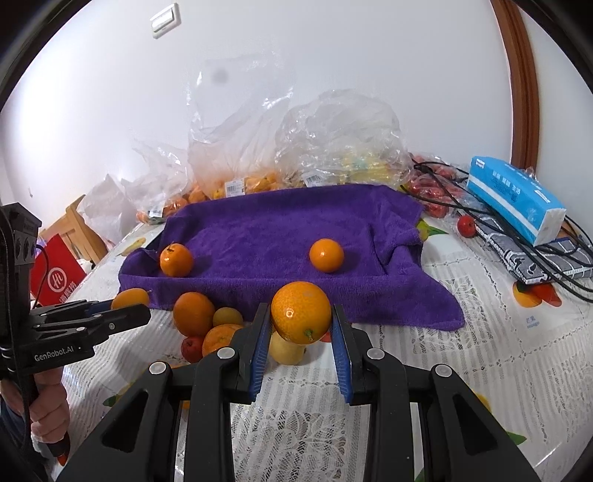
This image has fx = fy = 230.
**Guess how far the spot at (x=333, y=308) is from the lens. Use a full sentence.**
The spot at (x=333, y=308) has a depth from the camera of 11.6 centimetres.

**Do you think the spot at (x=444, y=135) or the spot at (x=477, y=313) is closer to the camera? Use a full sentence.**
Of the spot at (x=444, y=135) and the spot at (x=477, y=313), the camera is closer to the spot at (x=477, y=313).

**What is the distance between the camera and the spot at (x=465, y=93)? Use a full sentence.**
From where the picture was taken, the spot at (x=465, y=93) is about 30.1 centimetres away.

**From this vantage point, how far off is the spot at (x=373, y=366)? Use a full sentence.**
Along the camera's viewing axis, the spot at (x=373, y=366) is 7.1 centimetres out.

